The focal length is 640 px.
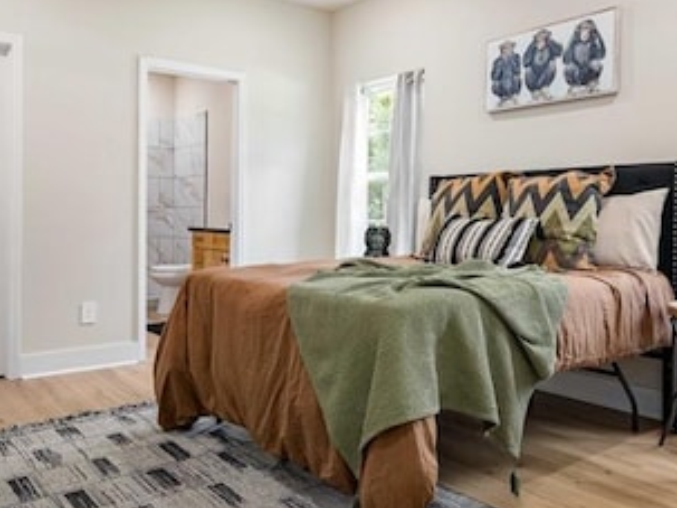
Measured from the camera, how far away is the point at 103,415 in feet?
10.8

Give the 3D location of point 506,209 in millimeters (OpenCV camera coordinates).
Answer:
(938, -258, 3539)

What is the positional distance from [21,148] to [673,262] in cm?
373

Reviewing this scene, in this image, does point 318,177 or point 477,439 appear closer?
point 477,439

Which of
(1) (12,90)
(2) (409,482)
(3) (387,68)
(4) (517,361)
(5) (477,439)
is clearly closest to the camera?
(2) (409,482)

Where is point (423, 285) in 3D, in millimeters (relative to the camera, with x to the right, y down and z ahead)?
(295, 101, 2212)

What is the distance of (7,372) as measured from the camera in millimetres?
4037

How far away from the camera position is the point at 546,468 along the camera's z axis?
8.64 feet

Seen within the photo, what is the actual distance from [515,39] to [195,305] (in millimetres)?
2496

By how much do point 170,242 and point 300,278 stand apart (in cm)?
477

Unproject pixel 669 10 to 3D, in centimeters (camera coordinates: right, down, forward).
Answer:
(167, -123, 311)

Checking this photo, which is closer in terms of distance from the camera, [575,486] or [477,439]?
[575,486]

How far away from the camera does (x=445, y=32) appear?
4348mm

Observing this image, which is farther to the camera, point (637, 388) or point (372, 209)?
point (372, 209)

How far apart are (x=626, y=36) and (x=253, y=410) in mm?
2666

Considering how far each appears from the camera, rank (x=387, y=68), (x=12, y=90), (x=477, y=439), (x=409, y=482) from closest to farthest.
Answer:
(x=409, y=482) < (x=477, y=439) < (x=12, y=90) < (x=387, y=68)

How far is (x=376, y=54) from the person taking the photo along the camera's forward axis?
4.98 m

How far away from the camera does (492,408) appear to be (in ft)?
6.62

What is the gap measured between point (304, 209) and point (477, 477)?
3230 mm

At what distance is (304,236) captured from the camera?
5.43 metres

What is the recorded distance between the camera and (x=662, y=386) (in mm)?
3135

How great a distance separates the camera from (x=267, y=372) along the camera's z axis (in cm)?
239

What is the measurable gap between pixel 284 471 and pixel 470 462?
2.50 ft
